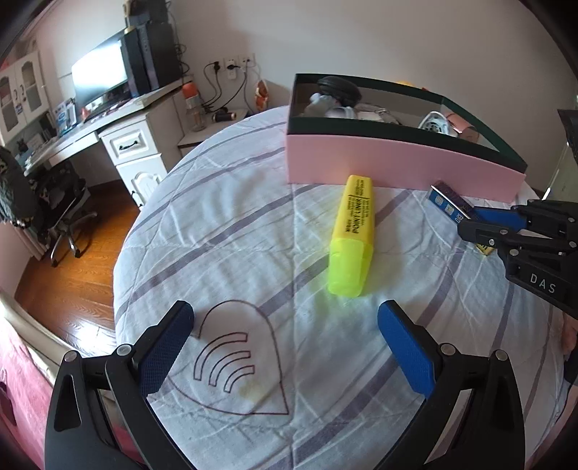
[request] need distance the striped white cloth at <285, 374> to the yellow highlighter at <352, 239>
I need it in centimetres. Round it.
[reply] 8 cm
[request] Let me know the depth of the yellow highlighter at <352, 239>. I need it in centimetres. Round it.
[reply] 12 cm
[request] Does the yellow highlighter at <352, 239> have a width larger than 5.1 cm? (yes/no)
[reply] no
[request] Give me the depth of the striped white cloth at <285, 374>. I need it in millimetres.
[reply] 90 mm
